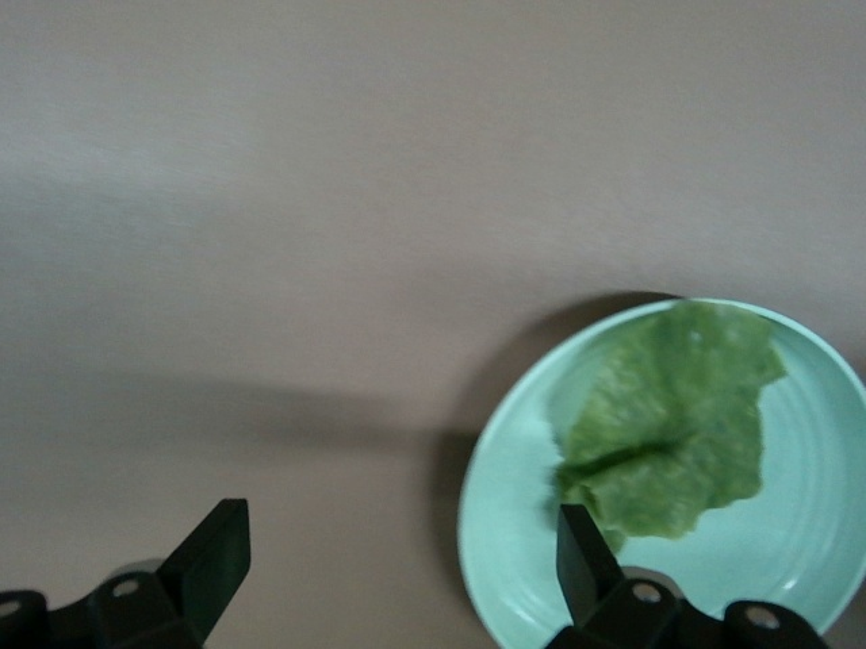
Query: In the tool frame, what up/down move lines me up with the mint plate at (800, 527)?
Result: Down by 1.7 inches
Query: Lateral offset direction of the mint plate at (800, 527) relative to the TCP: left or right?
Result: Right
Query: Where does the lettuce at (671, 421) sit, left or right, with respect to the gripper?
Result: Right
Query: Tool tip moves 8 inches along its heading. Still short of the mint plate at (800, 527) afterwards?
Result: No
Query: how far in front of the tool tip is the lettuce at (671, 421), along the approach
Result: 2.6 inches
